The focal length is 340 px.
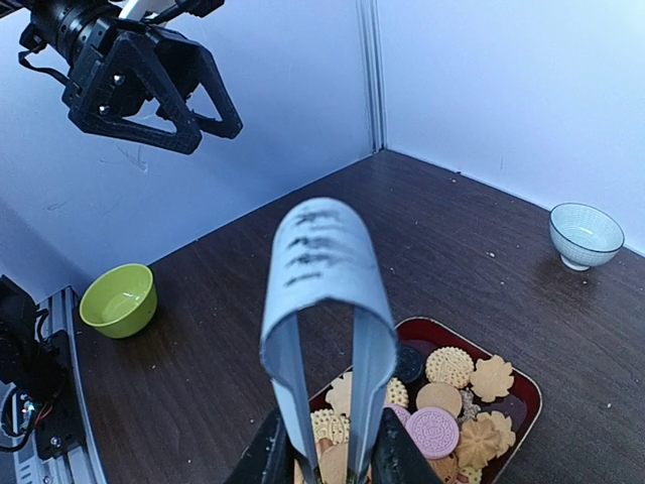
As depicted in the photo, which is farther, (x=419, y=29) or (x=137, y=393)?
(x=419, y=29)

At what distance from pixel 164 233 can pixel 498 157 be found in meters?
0.622

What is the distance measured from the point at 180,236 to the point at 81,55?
0.461m

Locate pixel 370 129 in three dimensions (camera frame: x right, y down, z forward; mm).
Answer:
(99, -256, 764)

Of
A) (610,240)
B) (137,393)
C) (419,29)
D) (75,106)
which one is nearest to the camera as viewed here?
(75,106)

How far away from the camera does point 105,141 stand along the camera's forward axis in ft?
1.432

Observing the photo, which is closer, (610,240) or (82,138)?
(610,240)

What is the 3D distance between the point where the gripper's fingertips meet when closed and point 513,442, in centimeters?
22.7

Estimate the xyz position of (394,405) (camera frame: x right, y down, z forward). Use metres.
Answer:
(0.056, 0.138, 0.258)

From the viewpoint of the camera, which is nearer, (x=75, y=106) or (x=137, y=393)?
(x=75, y=106)

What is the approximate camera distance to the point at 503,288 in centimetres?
37.8

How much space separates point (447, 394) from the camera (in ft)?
0.870

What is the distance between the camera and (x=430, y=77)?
0.597 metres

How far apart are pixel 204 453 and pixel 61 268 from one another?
0.416 meters

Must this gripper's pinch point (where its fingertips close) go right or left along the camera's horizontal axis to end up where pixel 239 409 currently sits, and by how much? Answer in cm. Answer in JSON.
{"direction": "left", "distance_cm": 8.7}

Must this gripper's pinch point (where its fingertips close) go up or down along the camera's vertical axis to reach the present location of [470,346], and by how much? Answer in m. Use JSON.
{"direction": "down", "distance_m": 0.049}

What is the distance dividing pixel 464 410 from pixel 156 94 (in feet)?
1.070

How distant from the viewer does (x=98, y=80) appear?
15.0cm

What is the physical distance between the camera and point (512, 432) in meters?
0.229

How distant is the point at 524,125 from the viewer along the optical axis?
493 millimetres

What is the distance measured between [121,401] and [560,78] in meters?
0.734

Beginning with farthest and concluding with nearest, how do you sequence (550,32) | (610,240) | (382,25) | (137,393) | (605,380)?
(382,25) → (550,32) → (610,240) → (137,393) → (605,380)

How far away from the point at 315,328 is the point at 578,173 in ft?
1.564

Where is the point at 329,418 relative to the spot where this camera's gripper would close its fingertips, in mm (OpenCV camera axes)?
(-1, 99, 175)

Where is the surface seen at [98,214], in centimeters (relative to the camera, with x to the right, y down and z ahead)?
(-37.4, -4.2, 47.0)

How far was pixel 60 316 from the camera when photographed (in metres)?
0.417

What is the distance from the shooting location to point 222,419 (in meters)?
0.288
